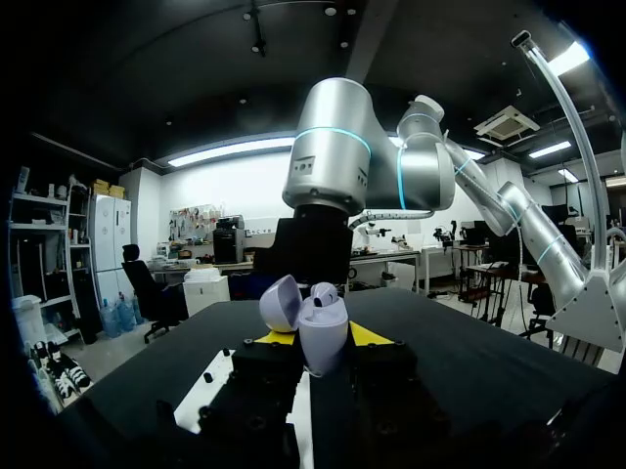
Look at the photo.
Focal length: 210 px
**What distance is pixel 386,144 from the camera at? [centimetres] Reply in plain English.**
The range from the camera to pixel 386,144 is 23.5 cm.

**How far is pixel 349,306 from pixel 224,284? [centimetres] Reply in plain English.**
The Euclidean distance from pixel 349,306 to pixel 224,284 measures 204.9 cm.

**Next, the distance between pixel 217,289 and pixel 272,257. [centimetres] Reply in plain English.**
Straight-line distance, pixel 217,289 to pixel 272,257: 206.6 cm.

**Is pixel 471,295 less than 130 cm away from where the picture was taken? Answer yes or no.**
no

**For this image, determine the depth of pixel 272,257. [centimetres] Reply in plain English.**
Pixel 272,257 lies at roughly 22.2 cm from the camera.

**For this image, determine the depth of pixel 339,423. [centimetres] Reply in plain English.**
The depth of pixel 339,423 is 15.3 cm.

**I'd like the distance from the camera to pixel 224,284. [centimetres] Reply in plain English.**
The range from the camera to pixel 224,284 is 215.6 cm.

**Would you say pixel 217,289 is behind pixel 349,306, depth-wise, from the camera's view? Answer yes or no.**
yes

